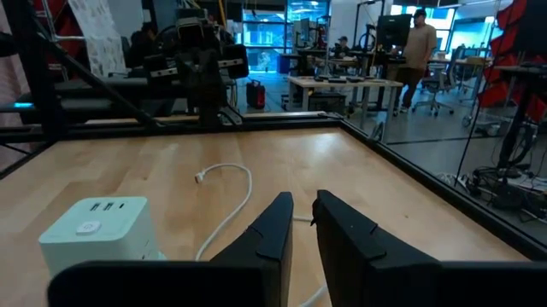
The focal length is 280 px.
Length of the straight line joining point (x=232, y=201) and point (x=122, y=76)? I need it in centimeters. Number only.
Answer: 85
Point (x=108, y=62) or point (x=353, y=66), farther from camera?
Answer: point (x=353, y=66)
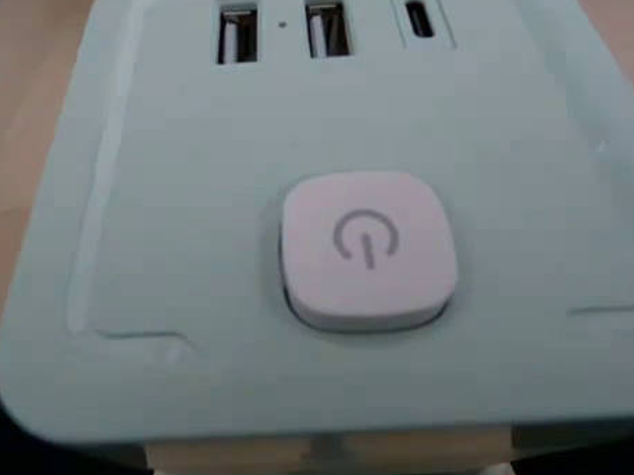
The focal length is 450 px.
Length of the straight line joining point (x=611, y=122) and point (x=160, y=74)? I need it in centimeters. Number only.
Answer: 7
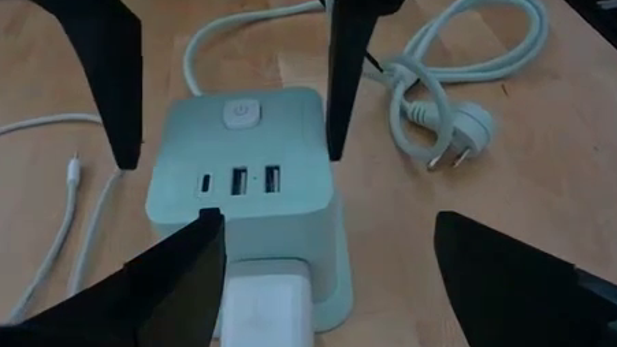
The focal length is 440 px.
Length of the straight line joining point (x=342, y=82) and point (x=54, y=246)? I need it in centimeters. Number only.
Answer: 19
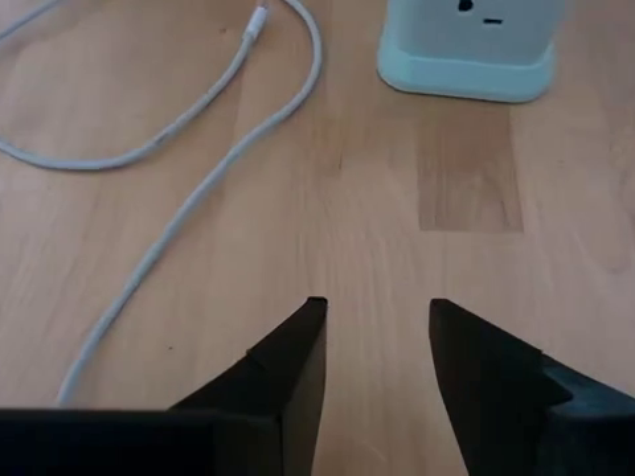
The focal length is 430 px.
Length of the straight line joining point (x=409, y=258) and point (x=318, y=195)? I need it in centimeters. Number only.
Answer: 5
